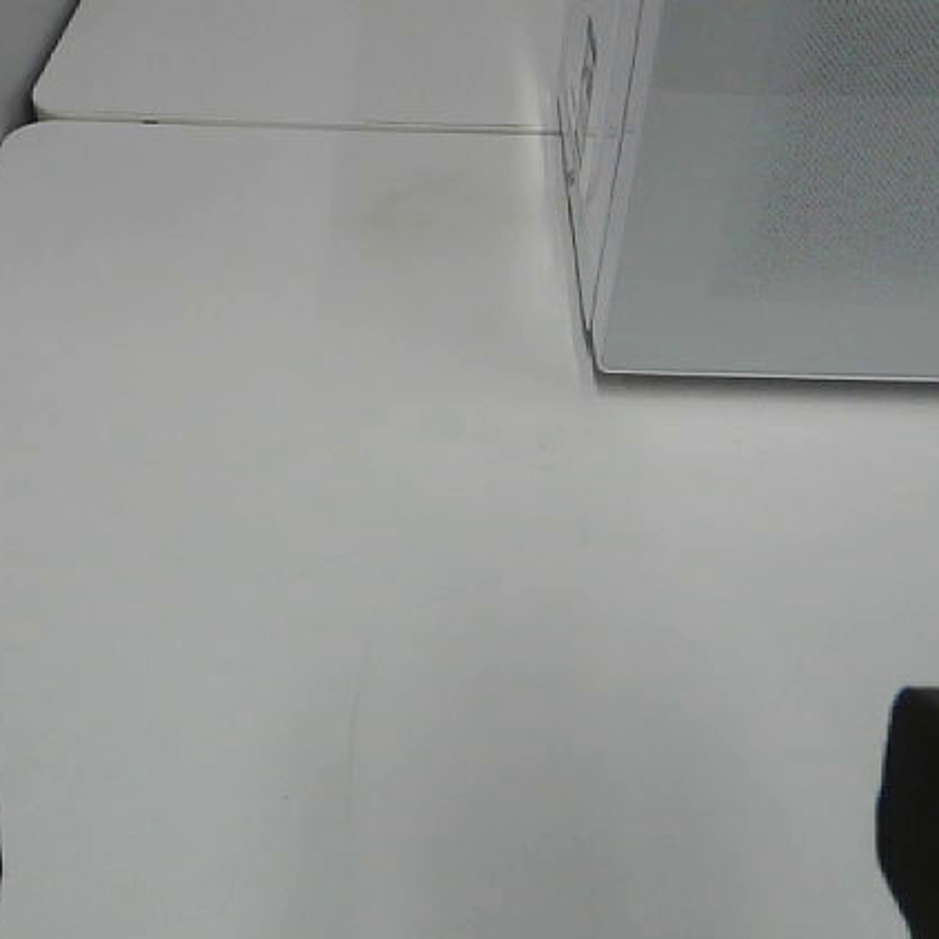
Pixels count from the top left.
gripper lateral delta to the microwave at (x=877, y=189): 0.188m to the right
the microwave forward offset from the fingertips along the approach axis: 0.357m
